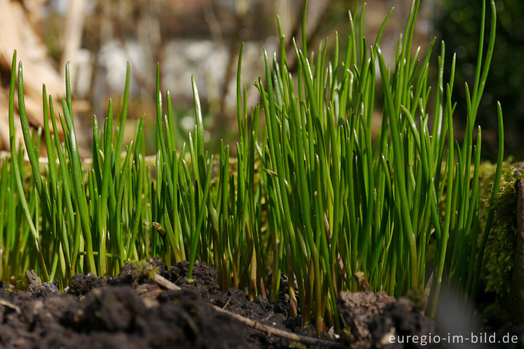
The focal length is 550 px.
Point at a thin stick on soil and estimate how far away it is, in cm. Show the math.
Location: (254, 322)
Edges: (153, 280), (343, 346)
Apparent size = √((343 - 153)² + (346 - 280)²) = 201 px
Physical size ≈ 10.0 cm
Depth = focal length · physical size / apparent size = 550 · 10.0 / 201 = 27.4 cm
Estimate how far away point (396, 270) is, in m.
0.305
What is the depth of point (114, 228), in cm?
32.4
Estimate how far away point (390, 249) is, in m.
0.306
